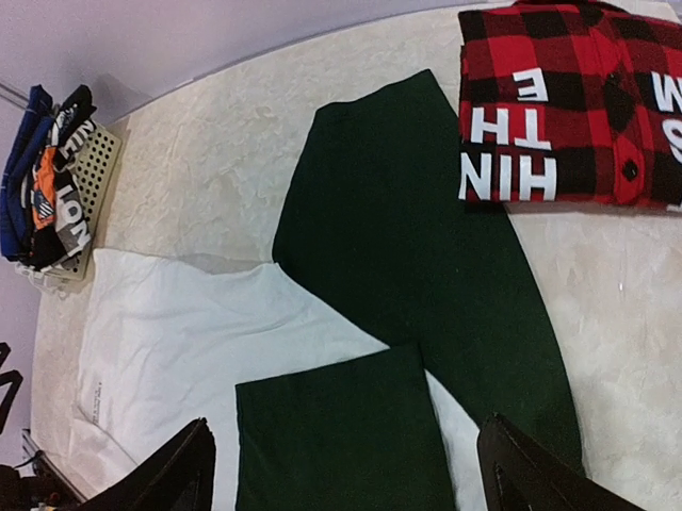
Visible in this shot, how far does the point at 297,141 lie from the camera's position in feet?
1.246

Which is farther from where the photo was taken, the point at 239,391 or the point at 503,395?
the point at 239,391

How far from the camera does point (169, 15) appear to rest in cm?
39.9

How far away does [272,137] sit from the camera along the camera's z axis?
39.6cm

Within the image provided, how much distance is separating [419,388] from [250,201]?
0.836 ft

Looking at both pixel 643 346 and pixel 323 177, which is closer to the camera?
pixel 643 346

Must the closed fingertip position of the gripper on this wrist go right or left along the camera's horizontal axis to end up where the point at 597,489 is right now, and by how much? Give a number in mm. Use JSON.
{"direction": "right", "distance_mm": 50}

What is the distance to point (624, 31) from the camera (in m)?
0.208

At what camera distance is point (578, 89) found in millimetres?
227

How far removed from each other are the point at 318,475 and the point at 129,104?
735 mm

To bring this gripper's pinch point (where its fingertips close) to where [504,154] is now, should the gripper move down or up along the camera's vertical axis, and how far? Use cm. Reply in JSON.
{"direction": "up", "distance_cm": 12.5}

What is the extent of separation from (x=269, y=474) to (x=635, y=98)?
1.450ft

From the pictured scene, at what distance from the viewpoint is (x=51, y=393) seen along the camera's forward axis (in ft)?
1.642

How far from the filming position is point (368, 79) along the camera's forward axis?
1.189 feet

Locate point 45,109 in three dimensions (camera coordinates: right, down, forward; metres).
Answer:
(-0.483, -0.236, 0.419)

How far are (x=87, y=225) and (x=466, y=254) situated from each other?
1.803ft

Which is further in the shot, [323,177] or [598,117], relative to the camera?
[323,177]

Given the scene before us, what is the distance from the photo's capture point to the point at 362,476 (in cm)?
25.2

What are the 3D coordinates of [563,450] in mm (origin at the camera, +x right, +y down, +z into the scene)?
(155, 139, 198)

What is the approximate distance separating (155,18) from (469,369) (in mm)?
583

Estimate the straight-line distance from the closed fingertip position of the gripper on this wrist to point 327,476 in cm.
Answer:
21.6

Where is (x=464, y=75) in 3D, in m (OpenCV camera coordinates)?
(0.112, -0.165, 0.294)

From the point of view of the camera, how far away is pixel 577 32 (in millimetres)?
228

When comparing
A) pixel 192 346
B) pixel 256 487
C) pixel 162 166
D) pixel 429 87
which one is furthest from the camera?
pixel 162 166

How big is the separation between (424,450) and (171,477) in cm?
22.4

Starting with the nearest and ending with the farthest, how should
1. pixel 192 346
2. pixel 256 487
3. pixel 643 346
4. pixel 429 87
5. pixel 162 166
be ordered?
pixel 643 346, pixel 256 487, pixel 429 87, pixel 192 346, pixel 162 166

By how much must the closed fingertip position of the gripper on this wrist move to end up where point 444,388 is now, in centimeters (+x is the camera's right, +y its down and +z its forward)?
(7.4, 4.6, 15.6)
